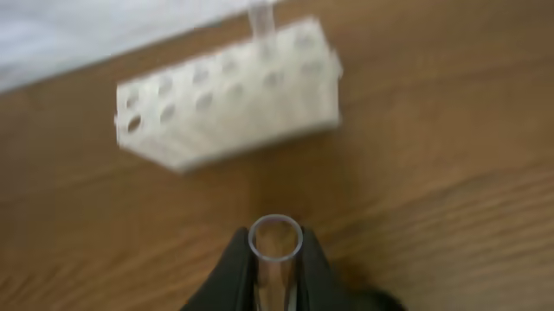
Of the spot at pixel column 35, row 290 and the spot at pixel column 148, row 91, the spot at pixel column 35, row 290 is lower.
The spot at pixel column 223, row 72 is 9.3 centimeters above the work surface.
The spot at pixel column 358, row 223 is 0.0 centimeters above the work surface.
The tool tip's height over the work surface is 17.4 centimeters.
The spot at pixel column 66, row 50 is 2.7 centimeters above the work surface.
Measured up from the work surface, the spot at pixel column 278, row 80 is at 9.1 centimeters.
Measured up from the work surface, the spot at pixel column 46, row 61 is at 2.2 centimeters.
